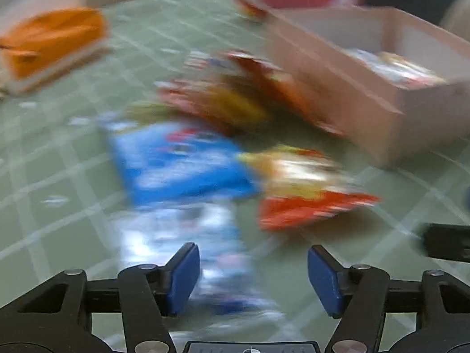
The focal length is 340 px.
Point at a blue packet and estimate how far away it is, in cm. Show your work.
Position in the image: (178, 159)
Edges: (114, 160), (240, 149)
Size in pixels = √((240 - 114)² + (160 - 149)²) = 126 px
True size ≈ 9.2 cm
Depth = focal length × true size / size in pixels = 340 × 9.2 / 126 = 24.8 cm
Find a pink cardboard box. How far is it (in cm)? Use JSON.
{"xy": [394, 122], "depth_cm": 21.2}
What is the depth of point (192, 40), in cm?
44.7
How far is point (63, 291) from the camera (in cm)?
8.1
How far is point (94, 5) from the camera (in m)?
0.73
